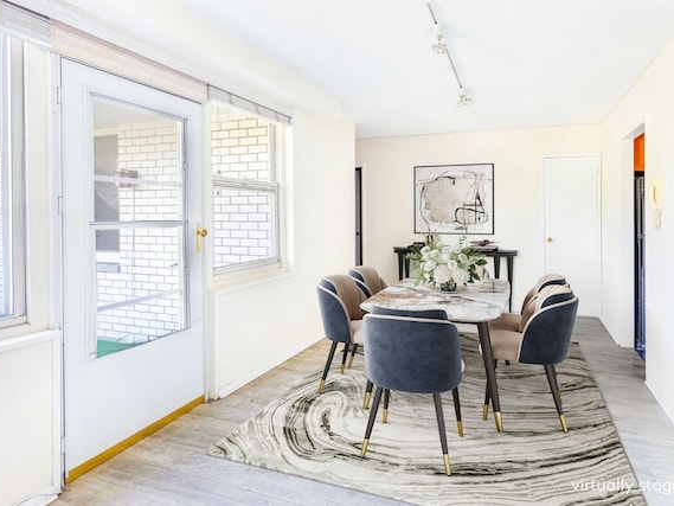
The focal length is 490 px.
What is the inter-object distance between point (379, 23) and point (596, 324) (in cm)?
450

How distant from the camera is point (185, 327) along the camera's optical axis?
318 cm

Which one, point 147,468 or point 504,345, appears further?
point 504,345

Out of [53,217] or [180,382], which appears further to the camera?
[180,382]

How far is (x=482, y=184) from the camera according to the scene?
648 centimetres

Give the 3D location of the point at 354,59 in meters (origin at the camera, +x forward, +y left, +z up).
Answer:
(3.64, -0.13, 1.44)

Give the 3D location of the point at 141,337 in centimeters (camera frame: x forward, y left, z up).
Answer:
(284, 115, -49)

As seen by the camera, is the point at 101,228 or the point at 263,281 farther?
the point at 263,281

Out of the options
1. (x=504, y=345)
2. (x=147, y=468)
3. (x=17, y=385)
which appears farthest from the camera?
(x=504, y=345)

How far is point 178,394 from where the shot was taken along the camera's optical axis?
3109 millimetres

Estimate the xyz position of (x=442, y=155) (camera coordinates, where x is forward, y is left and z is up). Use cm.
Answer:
(664, -142, 131)

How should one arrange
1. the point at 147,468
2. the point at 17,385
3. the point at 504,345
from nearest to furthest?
the point at 17,385
the point at 147,468
the point at 504,345

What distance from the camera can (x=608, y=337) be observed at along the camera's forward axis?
16.9ft

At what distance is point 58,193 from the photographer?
2.28m

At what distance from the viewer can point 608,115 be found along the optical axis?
554 centimetres

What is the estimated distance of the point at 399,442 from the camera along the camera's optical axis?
2.75m

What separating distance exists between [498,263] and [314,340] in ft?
8.92

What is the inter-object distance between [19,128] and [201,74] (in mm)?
1369

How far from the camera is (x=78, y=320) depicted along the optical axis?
240cm

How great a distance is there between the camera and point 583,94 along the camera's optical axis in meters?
4.64

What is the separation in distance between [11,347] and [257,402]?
5.59 feet

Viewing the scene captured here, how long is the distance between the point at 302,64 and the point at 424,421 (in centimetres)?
272

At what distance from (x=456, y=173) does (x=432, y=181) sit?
1.07 feet
